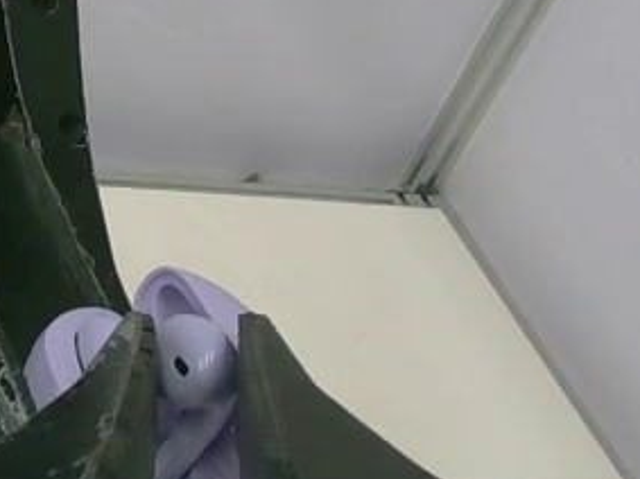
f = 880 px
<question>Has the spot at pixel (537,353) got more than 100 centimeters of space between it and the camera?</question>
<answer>no</answer>
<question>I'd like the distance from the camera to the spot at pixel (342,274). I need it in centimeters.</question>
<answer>The spot at pixel (342,274) sits about 77.1 centimeters away.</answer>
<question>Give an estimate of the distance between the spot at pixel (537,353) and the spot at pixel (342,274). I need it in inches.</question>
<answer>Straight line: 7.3 inches.</answer>
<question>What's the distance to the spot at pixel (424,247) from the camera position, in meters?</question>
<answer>0.851 meters or so.</answer>
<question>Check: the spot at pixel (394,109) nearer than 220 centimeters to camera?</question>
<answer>yes</answer>
